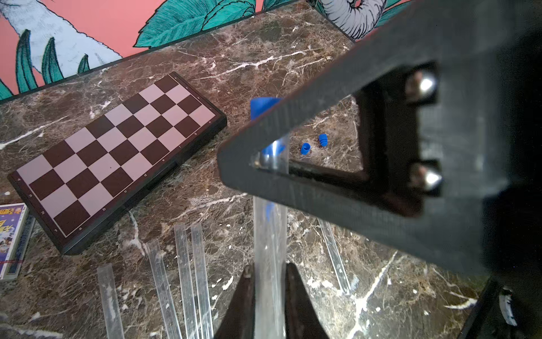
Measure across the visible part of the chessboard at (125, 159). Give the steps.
True span: about 14.8 cm
Edges: (96, 118), (148, 192)
Span in pixels = sqrt((148 - 96)^2 + (192 - 118)^2) = 90 px
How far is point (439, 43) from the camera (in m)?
0.040
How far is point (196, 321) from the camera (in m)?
0.243
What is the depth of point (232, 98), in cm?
39.6
